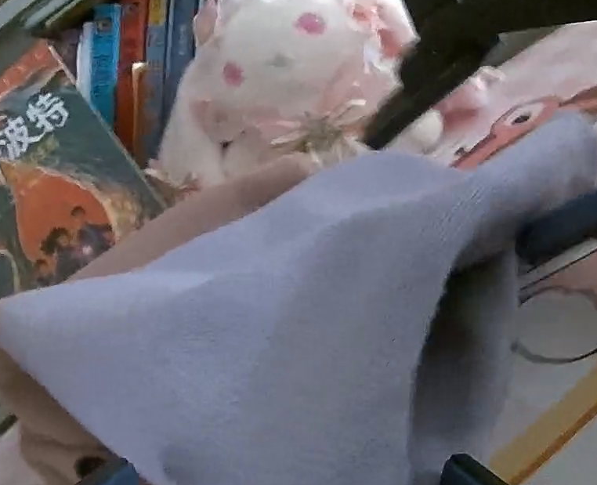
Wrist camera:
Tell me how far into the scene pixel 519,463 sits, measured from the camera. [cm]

~15 cm.

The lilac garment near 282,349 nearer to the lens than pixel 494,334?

Yep.

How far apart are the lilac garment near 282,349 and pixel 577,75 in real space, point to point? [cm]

~32 cm.

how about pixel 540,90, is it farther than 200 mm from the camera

Yep.

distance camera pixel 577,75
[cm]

~36 cm.

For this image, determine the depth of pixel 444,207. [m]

~0.17 m.

